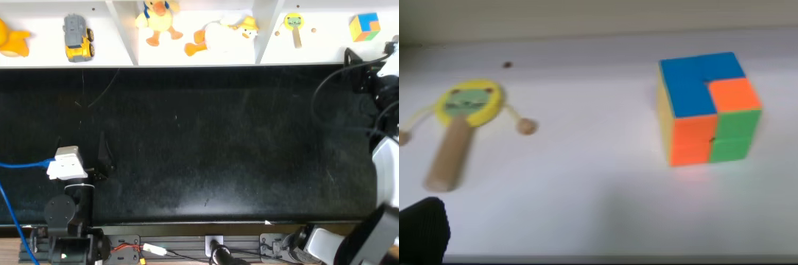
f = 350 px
### What's the lateral misalignment of the wooden rattle at column 457, row 135 relative to the jaws?
1: 116 millimetres right
2: 116 millimetres left
2

### whats the distance to the cube at column 711, row 110 from the gripper fingers
1: 53 millimetres
2: 117 millimetres
3: 24 millimetres
2

### What is the distance between the camera and the wooden rattle at column 457, row 135?
1: 251 millimetres
2: 425 millimetres
3: 149 millimetres
1

